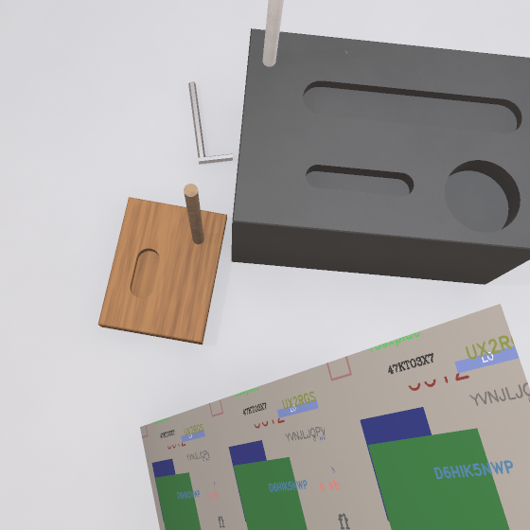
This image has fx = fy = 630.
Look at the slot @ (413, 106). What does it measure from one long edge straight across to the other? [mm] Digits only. 17
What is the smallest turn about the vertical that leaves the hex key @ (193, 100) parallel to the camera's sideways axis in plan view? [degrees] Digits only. 82
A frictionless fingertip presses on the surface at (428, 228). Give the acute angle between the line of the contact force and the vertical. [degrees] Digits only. 0
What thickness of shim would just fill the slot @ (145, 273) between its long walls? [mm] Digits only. 11
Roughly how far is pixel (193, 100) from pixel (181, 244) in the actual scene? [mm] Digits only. 81
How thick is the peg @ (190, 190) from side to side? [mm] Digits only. 6
